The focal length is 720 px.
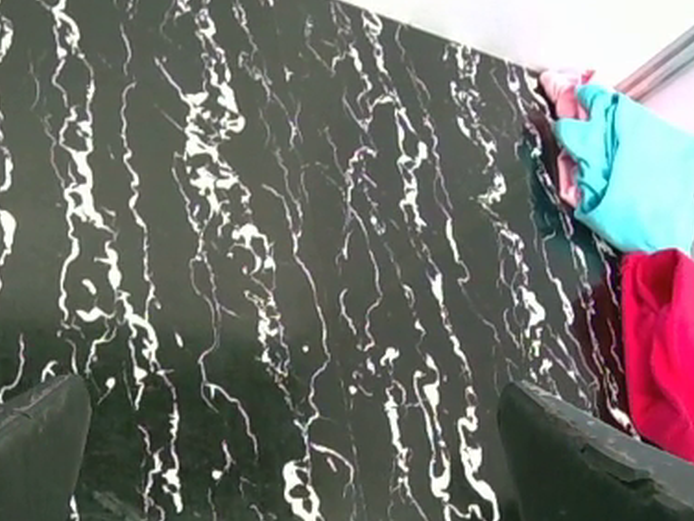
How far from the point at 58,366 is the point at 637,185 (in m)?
0.67

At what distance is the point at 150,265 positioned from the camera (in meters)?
0.50

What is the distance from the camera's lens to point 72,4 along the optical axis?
1.894 feet

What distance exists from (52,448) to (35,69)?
1.562 feet

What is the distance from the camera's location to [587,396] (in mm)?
710

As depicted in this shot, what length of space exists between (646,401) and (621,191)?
237 mm

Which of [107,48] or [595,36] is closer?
[107,48]

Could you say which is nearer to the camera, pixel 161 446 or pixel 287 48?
pixel 161 446

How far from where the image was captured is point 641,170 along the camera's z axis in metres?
0.85

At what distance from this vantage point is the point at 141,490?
42.3cm

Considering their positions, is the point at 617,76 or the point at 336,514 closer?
the point at 336,514

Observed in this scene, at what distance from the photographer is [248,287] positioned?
54.1 centimetres

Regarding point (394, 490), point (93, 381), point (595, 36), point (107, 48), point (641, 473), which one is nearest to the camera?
point (641, 473)

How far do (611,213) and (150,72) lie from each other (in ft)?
1.72

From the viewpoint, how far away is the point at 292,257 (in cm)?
58.0

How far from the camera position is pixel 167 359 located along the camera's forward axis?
0.47 m

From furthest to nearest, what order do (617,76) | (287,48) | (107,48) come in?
(617,76)
(287,48)
(107,48)

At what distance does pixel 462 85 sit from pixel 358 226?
0.978ft

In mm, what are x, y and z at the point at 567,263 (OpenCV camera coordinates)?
(239, 4, 800)

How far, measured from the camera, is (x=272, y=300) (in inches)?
21.58

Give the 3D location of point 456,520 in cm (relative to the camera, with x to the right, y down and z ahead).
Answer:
(8.4, 20.0, 54.7)

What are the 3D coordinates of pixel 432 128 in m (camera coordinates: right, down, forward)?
(0.090, -0.138, 0.779)

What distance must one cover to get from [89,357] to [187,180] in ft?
0.56
